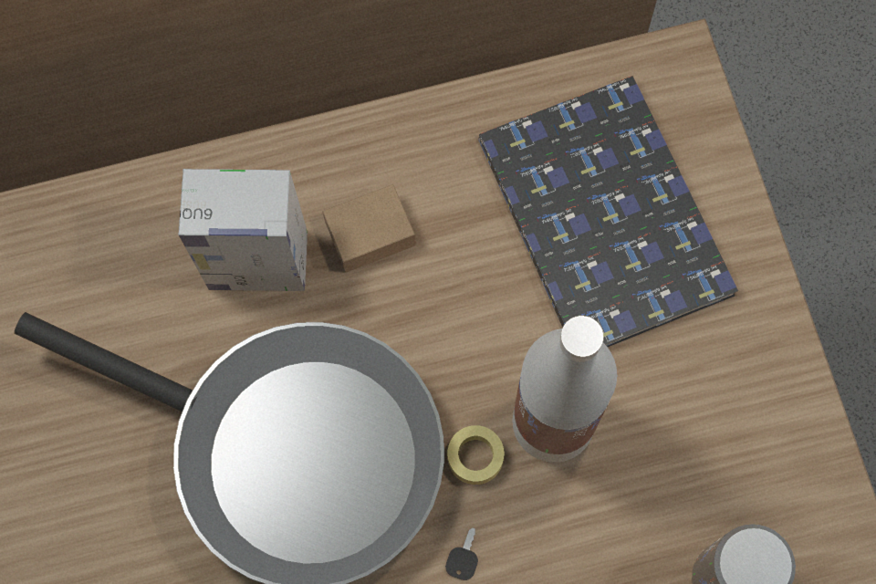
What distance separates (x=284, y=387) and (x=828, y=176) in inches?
53.64

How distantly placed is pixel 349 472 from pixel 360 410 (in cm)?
5.9

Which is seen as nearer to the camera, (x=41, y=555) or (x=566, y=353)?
(x=566, y=353)

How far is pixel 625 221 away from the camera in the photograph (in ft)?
4.46

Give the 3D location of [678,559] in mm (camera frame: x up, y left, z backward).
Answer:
(-240, -216, -1285)

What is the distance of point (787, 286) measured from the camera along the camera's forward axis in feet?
4.46

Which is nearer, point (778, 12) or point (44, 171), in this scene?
point (44, 171)

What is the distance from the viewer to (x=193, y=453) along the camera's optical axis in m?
1.29

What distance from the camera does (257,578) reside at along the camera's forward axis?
1.24 metres

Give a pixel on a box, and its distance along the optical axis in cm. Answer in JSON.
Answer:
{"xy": [244, 229], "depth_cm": 121.0}

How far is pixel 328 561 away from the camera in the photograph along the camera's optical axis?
128.3 cm

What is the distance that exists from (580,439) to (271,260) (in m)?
0.32

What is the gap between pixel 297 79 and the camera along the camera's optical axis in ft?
5.22

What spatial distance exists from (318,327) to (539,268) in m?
0.22

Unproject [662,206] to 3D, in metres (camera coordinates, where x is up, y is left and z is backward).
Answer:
(0.081, -0.214, -1.365)

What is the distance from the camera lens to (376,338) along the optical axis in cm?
134.7

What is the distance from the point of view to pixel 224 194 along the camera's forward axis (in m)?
1.22

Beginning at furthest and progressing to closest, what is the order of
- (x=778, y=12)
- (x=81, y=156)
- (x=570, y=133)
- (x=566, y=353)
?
(x=778, y=12) → (x=81, y=156) → (x=570, y=133) → (x=566, y=353)
